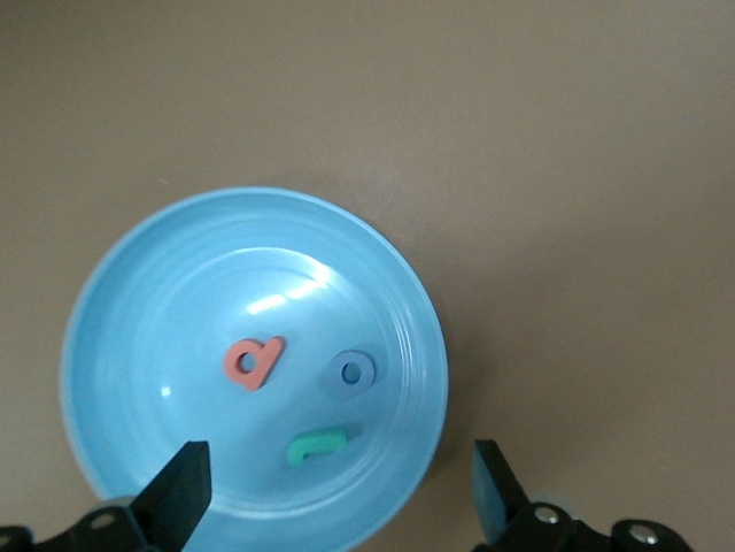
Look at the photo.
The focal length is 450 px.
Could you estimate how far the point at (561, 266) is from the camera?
The camera is 24.9 cm from the point at (561, 266).
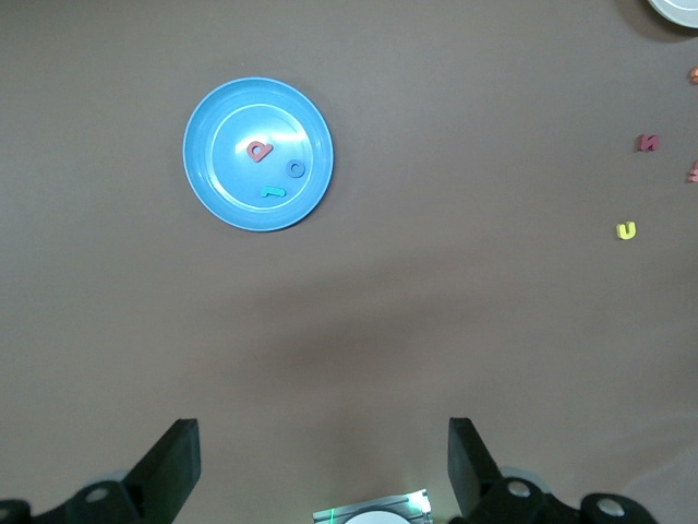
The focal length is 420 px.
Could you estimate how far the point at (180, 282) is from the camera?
The camera is 61.1 cm from the point at (180, 282).
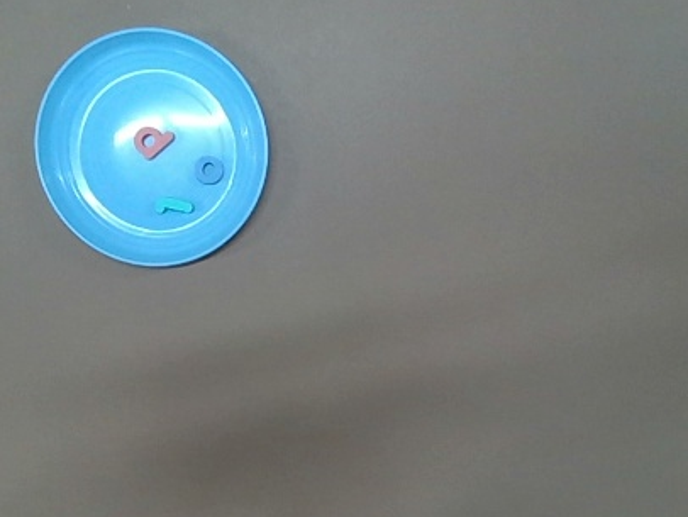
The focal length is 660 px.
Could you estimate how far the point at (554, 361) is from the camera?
The camera is 64.9 cm from the point at (554, 361).
